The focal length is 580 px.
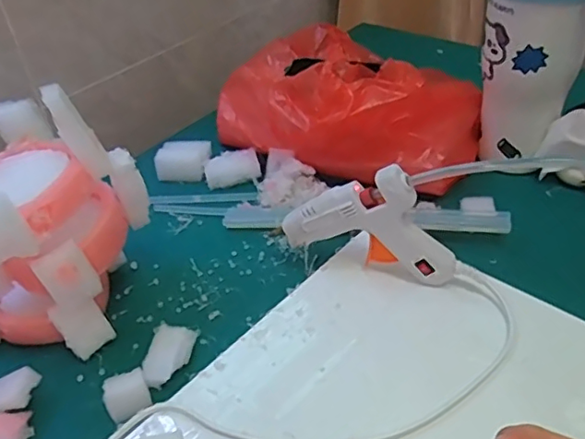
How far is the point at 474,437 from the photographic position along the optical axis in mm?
388

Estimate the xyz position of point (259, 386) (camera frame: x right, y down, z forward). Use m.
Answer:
(-0.024, 0.123, 0.423)

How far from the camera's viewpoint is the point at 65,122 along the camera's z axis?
0.407 metres

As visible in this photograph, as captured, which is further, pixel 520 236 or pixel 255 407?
pixel 520 236

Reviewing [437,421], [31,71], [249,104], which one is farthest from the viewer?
[31,71]

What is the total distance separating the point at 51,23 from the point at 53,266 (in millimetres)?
397

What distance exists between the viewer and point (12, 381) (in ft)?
1.390

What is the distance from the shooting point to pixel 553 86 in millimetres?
537

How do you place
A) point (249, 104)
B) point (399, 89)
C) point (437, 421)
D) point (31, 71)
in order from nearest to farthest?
point (437, 421) → point (399, 89) → point (249, 104) → point (31, 71)

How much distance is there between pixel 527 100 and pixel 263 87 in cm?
25.7

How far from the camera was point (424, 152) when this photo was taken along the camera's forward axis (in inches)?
22.42

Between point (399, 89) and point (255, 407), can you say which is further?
point (399, 89)

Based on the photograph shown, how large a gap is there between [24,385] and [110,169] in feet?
0.559

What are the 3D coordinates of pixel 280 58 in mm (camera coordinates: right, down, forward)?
(-15, -193, 693)

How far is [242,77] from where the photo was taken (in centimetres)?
63.0

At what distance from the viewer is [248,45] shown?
0.923m

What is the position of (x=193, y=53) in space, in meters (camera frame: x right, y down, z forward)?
(-0.147, -0.247, 0.857)

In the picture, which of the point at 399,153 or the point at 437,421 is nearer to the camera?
the point at 437,421

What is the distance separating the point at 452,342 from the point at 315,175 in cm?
22.1

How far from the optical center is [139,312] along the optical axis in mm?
501

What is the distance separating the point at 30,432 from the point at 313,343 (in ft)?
0.701

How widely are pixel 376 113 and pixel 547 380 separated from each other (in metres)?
0.273

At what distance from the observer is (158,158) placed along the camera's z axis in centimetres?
64.0
